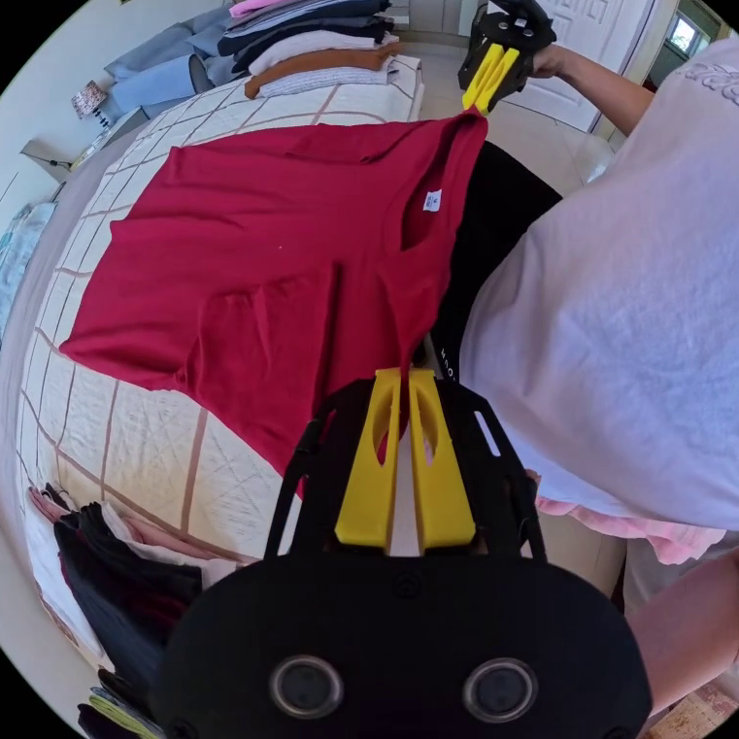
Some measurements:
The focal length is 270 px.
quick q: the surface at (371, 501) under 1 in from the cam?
no
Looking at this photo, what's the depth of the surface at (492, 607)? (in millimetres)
It's 38 mm away.
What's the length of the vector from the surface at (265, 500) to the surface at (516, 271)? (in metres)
Looks like 0.377 m.
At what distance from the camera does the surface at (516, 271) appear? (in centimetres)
25.3 cm, roughly.
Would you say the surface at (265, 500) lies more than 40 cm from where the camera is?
no
